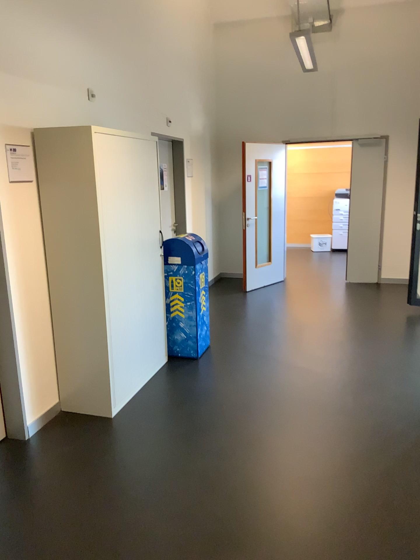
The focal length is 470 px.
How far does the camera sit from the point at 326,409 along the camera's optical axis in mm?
3170

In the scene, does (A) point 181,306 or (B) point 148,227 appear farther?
(A) point 181,306

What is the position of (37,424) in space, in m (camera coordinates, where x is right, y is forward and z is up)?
(-1.12, 3.02, -0.98)

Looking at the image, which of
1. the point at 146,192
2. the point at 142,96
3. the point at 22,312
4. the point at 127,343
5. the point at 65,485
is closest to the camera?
the point at 65,485

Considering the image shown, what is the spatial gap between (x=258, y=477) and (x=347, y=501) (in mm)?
465

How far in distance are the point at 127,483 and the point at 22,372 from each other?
37.9 inches

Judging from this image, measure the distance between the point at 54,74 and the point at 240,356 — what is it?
266 cm

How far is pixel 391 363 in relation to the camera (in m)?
3.88

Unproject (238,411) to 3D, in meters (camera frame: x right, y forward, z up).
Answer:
(0.20, 3.18, -0.94)

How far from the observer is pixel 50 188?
115 inches

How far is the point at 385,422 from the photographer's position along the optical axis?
2.98 metres

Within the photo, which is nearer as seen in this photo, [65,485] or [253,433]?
[65,485]

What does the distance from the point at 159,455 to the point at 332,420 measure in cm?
114

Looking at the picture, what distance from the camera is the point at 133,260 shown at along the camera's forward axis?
3.40m

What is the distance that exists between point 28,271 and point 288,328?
2.86m

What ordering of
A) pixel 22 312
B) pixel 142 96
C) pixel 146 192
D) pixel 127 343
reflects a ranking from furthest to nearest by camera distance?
pixel 142 96
pixel 146 192
pixel 127 343
pixel 22 312

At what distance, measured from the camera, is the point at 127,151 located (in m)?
3.20

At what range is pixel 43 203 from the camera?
294 cm

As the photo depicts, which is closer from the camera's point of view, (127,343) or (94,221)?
(94,221)

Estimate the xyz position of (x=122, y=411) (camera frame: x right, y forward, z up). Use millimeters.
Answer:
(-602, 3232, -955)

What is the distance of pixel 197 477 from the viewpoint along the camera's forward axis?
2.50 m

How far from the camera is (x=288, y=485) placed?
241 cm

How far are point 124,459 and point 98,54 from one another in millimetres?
2944
